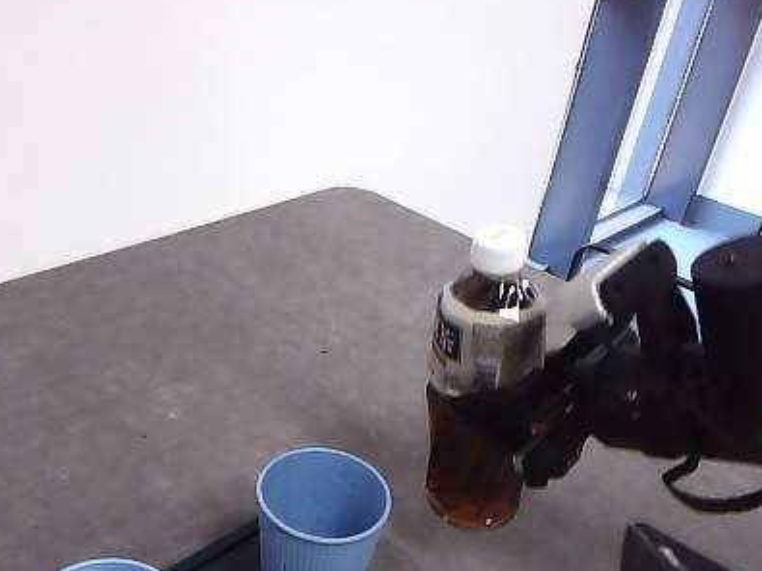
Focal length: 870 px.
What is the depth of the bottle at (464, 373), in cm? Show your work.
Physical size ≈ 5.8 cm
Edge pixels: (431, 370), (519, 380)
Size in the image = √((519 − 431)² + (380 − 370)²) = 89 px
Depth = focal length × physical size ÷ size in the image = 870 × 5.8 ÷ 89 = 56.7 cm
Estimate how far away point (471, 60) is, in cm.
135.9
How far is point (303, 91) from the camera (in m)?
1.12
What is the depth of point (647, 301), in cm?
47.2
